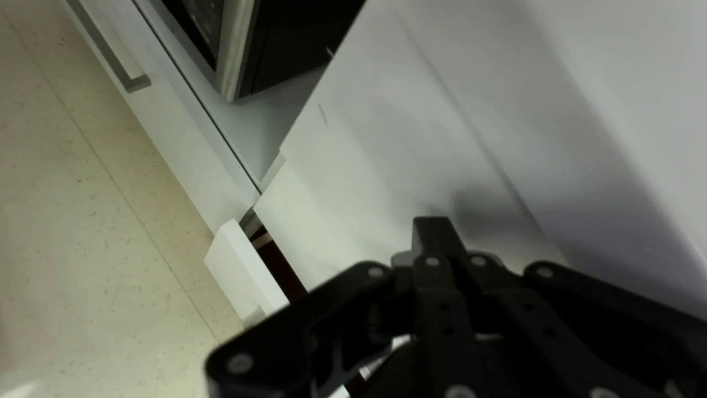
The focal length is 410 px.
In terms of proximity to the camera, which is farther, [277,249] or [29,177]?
[29,177]

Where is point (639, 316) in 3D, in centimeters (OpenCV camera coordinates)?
(7.0, 2.9, 10.0)

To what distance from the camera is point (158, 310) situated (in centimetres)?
83.0

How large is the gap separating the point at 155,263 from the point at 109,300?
105 millimetres

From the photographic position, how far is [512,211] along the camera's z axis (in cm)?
14.9

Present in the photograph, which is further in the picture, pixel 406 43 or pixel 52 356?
pixel 52 356

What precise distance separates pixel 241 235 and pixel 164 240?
45.7 cm

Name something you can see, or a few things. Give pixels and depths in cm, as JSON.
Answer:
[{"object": "microwave", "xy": [235, 50], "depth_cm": 40.0}, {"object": "floor", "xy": [111, 265], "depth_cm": 81.4}]

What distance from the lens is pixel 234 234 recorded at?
0.495 m

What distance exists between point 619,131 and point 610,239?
35mm

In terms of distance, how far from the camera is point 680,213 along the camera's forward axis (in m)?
0.105

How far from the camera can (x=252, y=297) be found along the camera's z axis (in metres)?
0.589

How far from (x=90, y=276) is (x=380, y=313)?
0.861m

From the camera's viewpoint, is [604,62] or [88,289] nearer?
[604,62]

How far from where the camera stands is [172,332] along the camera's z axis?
832 mm

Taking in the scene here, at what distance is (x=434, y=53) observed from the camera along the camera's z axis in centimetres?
13.8

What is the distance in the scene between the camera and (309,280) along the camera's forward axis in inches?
18.79

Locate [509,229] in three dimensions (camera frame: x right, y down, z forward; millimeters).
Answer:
(58, 11, 155)
